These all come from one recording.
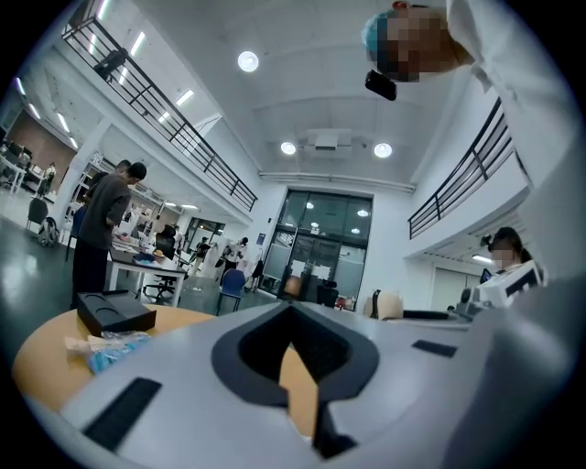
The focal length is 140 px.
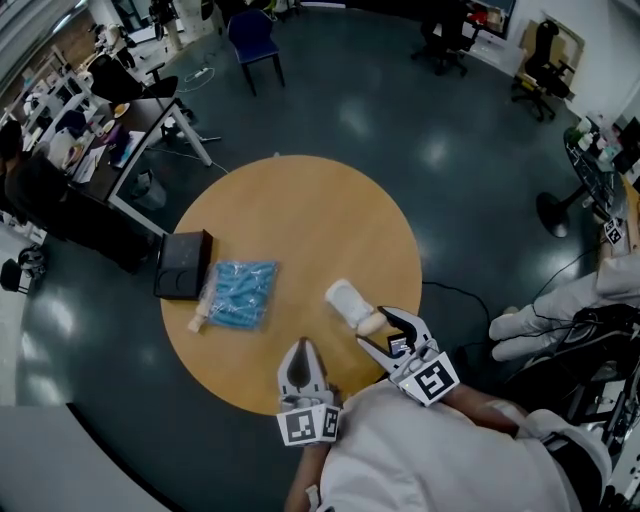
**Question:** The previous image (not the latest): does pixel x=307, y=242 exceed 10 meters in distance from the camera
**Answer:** No.

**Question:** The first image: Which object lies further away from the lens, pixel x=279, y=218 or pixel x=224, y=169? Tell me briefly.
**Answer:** Of pixel x=279, y=218 and pixel x=224, y=169, the more remote from the camera is pixel x=279, y=218.

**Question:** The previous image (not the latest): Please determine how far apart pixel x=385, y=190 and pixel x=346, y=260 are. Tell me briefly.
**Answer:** The vector from pixel x=385, y=190 to pixel x=346, y=260 has a length of 2.78 meters.

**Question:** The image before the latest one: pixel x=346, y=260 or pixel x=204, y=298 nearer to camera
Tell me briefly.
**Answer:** Depth-wise, of pixel x=346, y=260 and pixel x=204, y=298, the nearer is pixel x=204, y=298.

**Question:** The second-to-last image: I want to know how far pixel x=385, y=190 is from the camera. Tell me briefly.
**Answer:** Relative to the camera, pixel x=385, y=190 sits at a depth of 4.12 meters.

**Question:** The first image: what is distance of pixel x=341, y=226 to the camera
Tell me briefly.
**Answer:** Pixel x=341, y=226 sits 4.47 meters from the camera.

